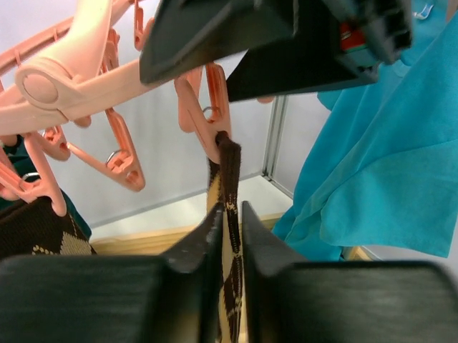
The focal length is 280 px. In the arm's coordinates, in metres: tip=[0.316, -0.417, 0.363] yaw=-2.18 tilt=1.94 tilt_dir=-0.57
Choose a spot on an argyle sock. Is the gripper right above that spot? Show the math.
Argyle sock: pixel (229, 161)
Going straight down, the gripper lands at: (229, 207)
Gap right in the image ≈ -0.002 m
Gap up in the image ≈ 0.013 m
Image right, in the arm's axes = (cos(yaw), sin(yaw)) = (cos(-2.18), sin(-2.18)) = (-0.572, -0.820)
Image up, in the arm's axes = (-sin(yaw), cos(yaw)) = (0.820, -0.572)
Move = gap right · image right + gap up · image up = -0.002 · (-0.572, -0.820) + 0.013 · (0.820, -0.572) = (0.012, -0.006) m
Target = tip + move = (0.316, -0.417) + (0.012, -0.006) = (0.328, -0.423) m
Length of the move = √(0.012² + (-0.006)²) = 0.013 m
Lined up (within 0.02 m)? 0.013 < 0.02, so yes
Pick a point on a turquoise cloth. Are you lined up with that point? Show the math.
Turquoise cloth: pixel (379, 158)
Going straight down, the gripper lands at: (229, 207)
Gap right in the image ≈ 0.167 m
Gap up in the image ≈ 0.156 m
Image right, in the arm's axes = (cos(yaw), sin(yaw)) = (cos(-2.18), sin(-2.18)) = (-0.572, -0.820)
Image up, in the arm's axes = (-sin(yaw), cos(yaw)) = (0.820, -0.572)
Move = gap right · image right + gap up · image up = 0.167 · (-0.572, -0.820) + 0.156 · (0.820, -0.572) = (0.032, -0.226) m
Target = tip + move = (0.316, -0.417) + (0.032, -0.226) = (0.348, -0.643) m
Length of the move = √(0.032² + (-0.226)²) = 0.228 m
Lined up (within 0.02 m)? 0.228 ≥ 0.02, so no
